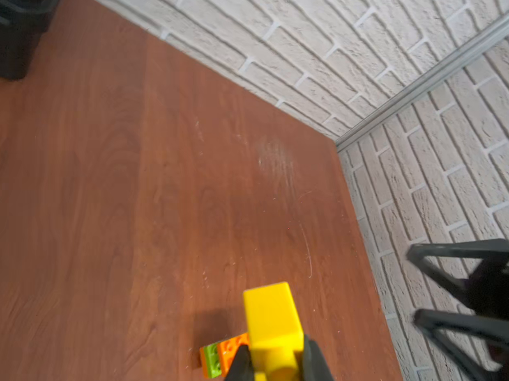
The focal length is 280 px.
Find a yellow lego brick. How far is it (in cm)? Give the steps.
Location: (269, 306)
Edge pixels: (249, 351), (303, 344)
Size in the image = sqrt((303 - 249)^2 + (351 - 344)^2) = 54 px
True size ≈ 1.4 cm
Depth = focal length * true size / size in the image = 280 * 1.4 / 54 = 7.3 cm
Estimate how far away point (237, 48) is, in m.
0.613
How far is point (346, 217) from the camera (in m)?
0.740
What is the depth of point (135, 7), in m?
0.513
